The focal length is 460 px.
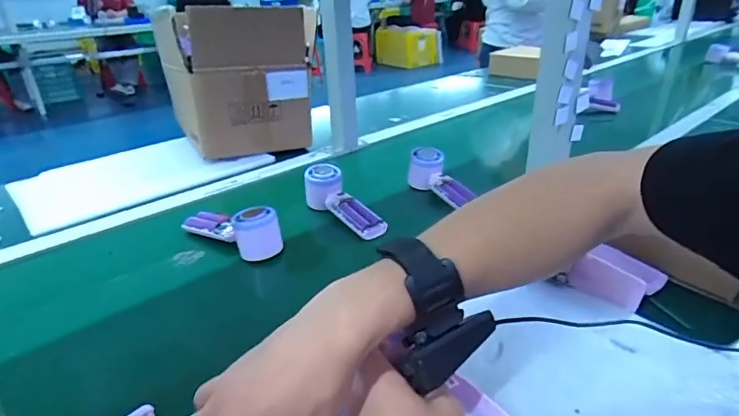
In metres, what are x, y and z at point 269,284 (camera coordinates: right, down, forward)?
(-0.132, 0.101, 0.616)

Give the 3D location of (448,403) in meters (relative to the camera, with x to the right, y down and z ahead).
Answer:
(0.052, 0.129, 0.305)

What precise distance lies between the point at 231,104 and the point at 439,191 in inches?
16.22

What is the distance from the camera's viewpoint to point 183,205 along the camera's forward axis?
2.416ft

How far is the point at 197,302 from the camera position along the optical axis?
0.55m

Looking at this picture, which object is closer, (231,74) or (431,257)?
(431,257)

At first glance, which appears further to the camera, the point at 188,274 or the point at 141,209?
the point at 141,209

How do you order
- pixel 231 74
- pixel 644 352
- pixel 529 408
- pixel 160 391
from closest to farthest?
pixel 529 408
pixel 644 352
pixel 160 391
pixel 231 74

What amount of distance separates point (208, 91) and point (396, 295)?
0.66m

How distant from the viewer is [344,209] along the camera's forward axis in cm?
65.9

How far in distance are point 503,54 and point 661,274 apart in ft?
3.77

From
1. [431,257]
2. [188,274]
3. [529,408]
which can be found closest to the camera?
[431,257]

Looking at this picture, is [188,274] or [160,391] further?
[188,274]

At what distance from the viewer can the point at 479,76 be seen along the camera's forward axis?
1.57 m

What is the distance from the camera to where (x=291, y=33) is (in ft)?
2.78

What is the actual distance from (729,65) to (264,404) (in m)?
2.08

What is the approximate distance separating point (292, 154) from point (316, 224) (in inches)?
5.80

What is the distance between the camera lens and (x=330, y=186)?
0.69 m

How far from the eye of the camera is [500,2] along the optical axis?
176.8 cm

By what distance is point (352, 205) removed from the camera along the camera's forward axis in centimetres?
66.4

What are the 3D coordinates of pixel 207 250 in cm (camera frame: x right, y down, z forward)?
(-21.6, 5.6, 62.1)

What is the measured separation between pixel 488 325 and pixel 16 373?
0.41 m

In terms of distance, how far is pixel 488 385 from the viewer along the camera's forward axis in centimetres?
37.9
